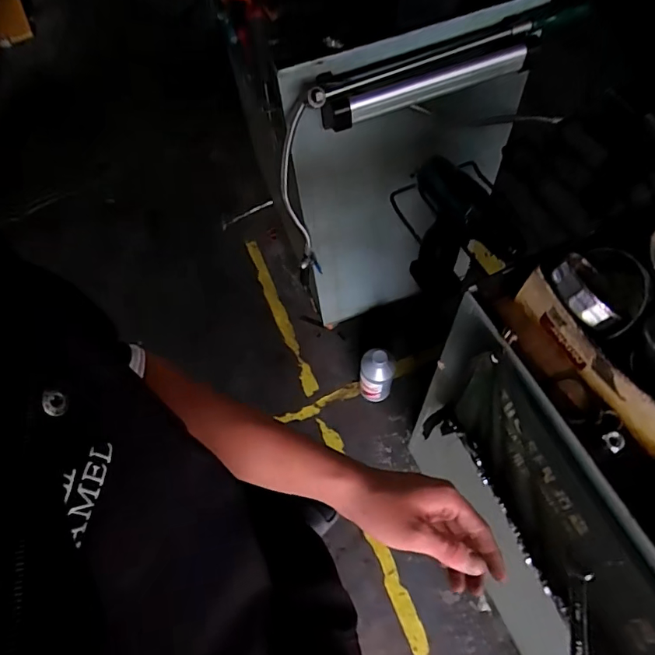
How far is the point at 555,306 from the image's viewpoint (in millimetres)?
459

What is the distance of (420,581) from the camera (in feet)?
4.170

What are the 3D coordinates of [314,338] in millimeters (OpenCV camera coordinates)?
(-43, 37, 1596)

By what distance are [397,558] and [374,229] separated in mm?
873

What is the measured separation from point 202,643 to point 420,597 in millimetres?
1164

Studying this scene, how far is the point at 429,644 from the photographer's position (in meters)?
1.213

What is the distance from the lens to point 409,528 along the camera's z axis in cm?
38.0

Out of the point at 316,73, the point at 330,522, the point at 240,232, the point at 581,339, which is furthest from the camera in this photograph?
the point at 240,232

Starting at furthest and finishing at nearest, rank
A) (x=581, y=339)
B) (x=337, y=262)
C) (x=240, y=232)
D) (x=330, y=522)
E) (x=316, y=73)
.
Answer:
(x=240, y=232)
(x=330, y=522)
(x=337, y=262)
(x=316, y=73)
(x=581, y=339)

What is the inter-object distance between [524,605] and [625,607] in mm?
772

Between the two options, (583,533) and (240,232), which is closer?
(583,533)

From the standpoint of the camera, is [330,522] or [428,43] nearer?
[428,43]

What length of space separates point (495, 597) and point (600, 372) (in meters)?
0.931

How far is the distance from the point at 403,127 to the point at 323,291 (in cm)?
50.2

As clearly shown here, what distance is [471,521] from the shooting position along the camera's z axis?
0.400m

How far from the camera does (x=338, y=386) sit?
1519mm

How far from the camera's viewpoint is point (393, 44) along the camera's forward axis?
0.741 m

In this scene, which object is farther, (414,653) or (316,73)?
(414,653)

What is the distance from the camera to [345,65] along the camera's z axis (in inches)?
29.14

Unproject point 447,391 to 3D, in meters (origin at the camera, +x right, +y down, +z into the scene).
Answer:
(0.187, 0.100, 0.749)

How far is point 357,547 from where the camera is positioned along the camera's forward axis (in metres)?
1.320

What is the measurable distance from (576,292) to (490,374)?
5.84 inches

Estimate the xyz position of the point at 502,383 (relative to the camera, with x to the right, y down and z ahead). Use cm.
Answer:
(19.1, 6.1, 52.3)
